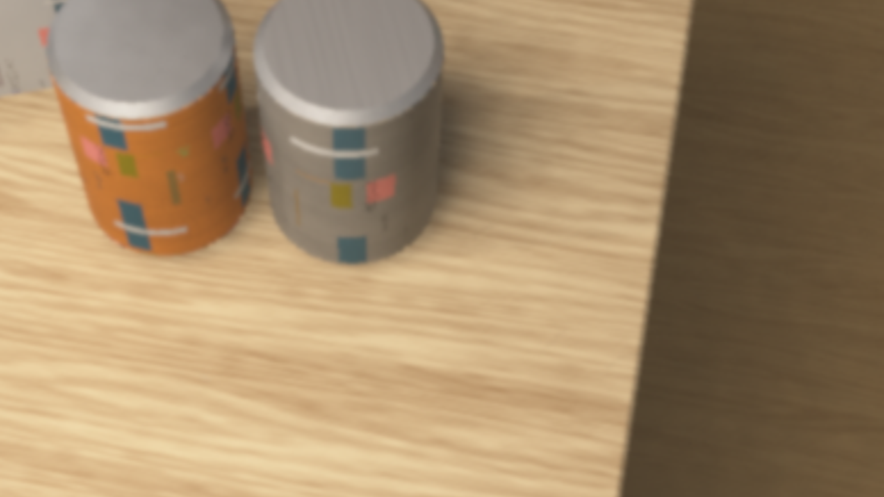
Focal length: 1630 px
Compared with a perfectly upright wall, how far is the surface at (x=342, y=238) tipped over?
0°.
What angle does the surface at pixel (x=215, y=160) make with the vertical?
0°.
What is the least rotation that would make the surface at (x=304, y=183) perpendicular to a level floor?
0°.
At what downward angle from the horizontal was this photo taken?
58°.
